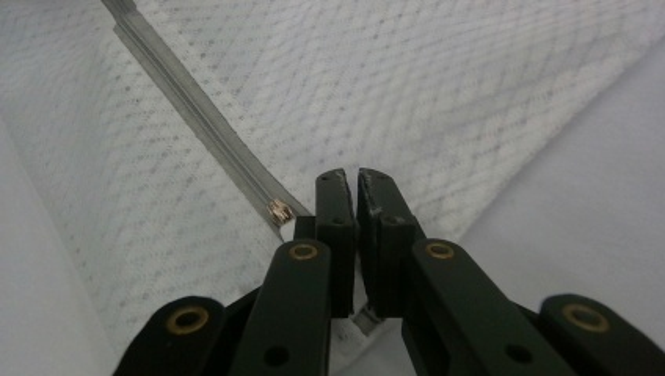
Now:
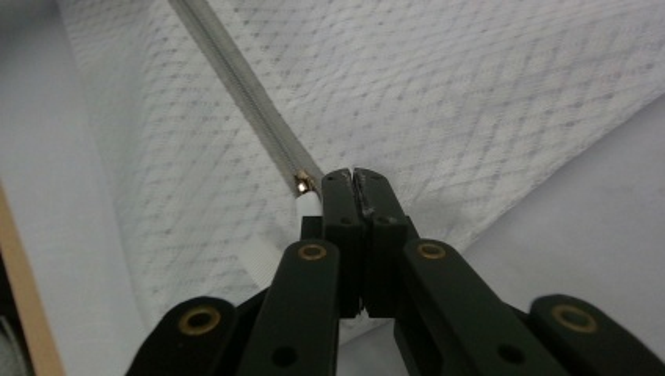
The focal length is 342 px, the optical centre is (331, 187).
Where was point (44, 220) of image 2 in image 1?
out of view
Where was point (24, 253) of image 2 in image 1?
out of view
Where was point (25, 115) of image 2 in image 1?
out of view
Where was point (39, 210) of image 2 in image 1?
out of view
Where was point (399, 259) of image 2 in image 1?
on the gripper
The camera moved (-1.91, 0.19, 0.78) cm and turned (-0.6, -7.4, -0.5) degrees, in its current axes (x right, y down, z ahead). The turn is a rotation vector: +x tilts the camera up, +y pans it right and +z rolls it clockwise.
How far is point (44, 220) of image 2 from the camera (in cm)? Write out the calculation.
Match in image 1: out of view, so can't triangulate
Estimated depth ~ 16.4 cm
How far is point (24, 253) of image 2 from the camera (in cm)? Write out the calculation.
Match in image 1: out of view, so can't triangulate
Estimated depth ~ 16.2 cm
